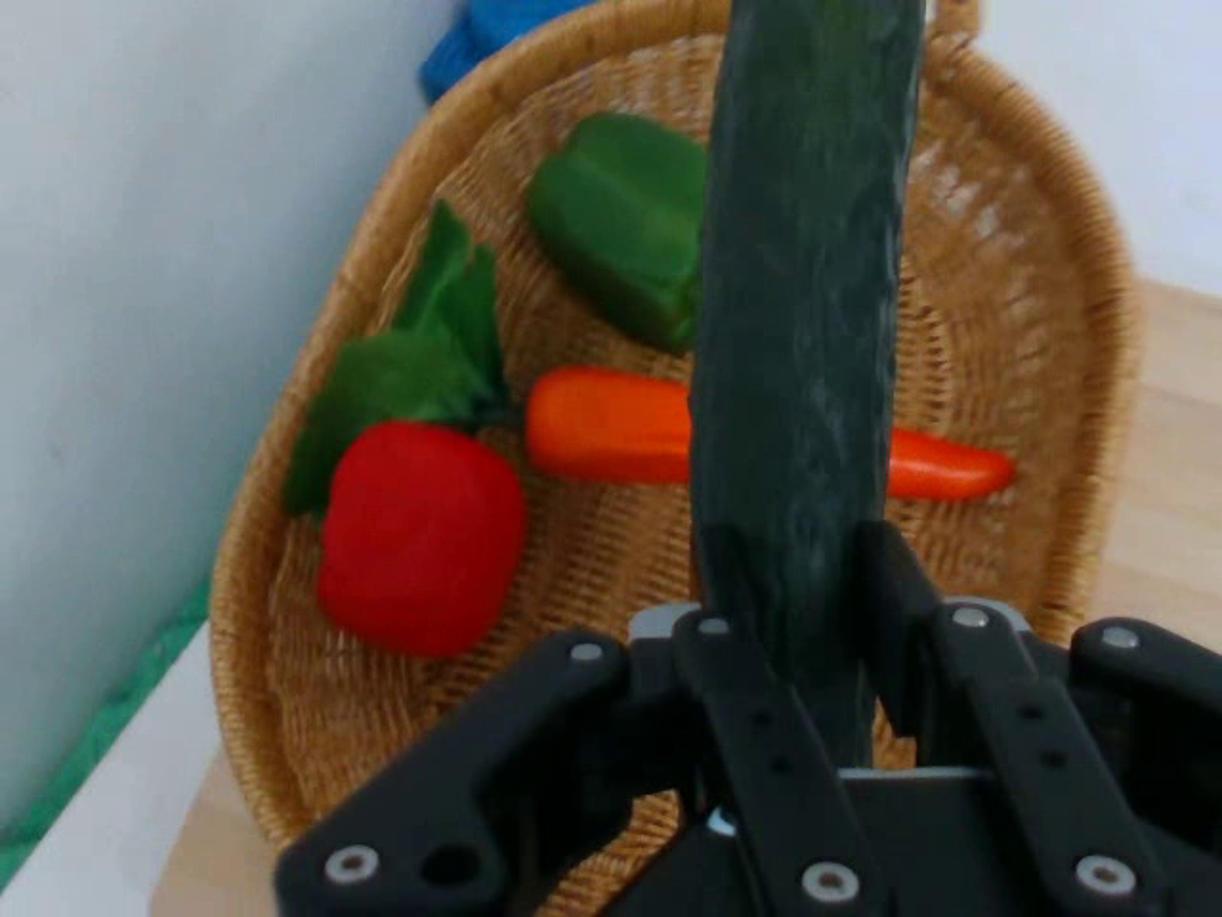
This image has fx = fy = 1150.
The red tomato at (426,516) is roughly 6.5 cm across.
